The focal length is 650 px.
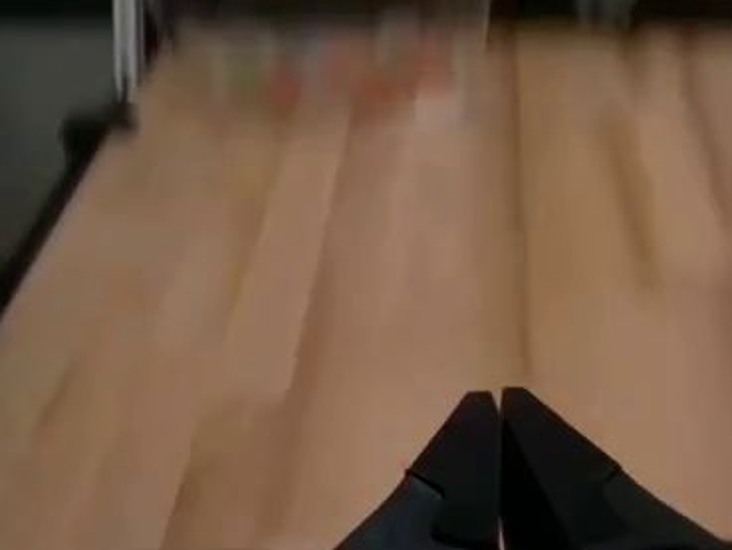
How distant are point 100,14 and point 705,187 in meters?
0.59

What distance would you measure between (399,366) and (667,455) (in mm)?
155

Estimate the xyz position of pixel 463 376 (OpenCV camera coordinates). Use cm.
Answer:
(5.7, 5.9, 36.8)

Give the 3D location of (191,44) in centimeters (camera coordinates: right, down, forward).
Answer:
(-16.7, -22.1, 64.5)

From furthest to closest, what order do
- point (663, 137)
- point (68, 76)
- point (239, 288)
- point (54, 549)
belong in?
point (68, 76) → point (663, 137) → point (239, 288) → point (54, 549)

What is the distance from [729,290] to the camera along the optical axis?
39.4cm

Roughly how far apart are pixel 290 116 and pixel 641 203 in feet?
0.96

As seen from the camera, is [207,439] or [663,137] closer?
[207,439]

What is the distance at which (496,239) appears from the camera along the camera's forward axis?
439 mm

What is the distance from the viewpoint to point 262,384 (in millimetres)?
376

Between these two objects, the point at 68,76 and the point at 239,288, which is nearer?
the point at 239,288

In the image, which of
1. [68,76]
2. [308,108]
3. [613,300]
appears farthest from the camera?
[68,76]

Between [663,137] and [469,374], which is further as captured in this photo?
[663,137]

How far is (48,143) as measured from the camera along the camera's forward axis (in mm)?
557

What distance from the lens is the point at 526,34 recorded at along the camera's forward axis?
61.8 cm

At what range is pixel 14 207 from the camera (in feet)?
1.66

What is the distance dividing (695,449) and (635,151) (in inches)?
10.04

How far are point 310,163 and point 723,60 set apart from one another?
388 millimetres

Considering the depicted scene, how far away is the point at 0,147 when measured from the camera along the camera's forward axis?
0.57 m

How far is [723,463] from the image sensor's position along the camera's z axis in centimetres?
31.8

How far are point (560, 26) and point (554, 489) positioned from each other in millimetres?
641

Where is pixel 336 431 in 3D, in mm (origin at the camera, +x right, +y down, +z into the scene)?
(-16, 86, 350)

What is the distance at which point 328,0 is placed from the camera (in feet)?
2.15
